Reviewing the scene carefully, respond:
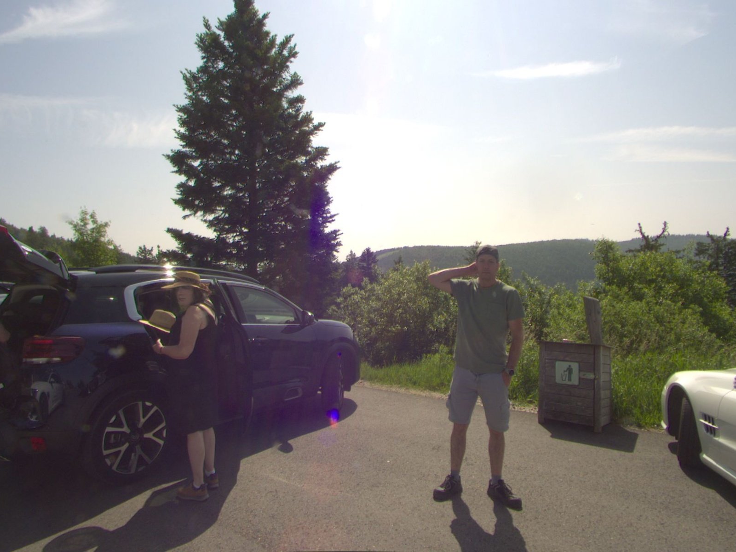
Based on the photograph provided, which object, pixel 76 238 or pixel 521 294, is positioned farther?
pixel 76 238

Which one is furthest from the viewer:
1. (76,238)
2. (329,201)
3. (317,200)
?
(76,238)

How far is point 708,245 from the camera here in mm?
50844

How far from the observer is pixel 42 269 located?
3.09 metres

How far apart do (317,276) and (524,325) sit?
1169 cm

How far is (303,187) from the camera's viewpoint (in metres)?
14.1

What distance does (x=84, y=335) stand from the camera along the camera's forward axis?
10.2 feet

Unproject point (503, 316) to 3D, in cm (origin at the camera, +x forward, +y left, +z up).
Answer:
(317, -93, -27)

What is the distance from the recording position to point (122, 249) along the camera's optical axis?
58.1ft

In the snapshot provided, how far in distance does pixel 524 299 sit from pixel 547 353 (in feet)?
9.00

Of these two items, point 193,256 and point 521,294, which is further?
point 193,256

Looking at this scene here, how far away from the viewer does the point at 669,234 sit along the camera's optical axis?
53.0 metres

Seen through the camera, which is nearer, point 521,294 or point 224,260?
point 521,294

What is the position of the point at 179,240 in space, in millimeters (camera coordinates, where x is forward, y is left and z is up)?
(15406, 6565, 1180)

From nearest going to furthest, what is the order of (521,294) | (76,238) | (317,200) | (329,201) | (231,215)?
1. (521,294)
2. (231,215)
3. (317,200)
4. (329,201)
5. (76,238)

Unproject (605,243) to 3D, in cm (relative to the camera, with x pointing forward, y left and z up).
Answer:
(1535, -779, 103)

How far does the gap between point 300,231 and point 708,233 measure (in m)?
54.7

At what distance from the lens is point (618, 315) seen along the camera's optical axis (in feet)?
40.4

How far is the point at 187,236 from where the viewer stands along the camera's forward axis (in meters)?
13.4

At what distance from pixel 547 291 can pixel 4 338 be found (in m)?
20.2

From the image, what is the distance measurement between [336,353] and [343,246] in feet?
36.5

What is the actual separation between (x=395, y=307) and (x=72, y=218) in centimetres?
1371

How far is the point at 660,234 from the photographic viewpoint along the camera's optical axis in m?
53.8
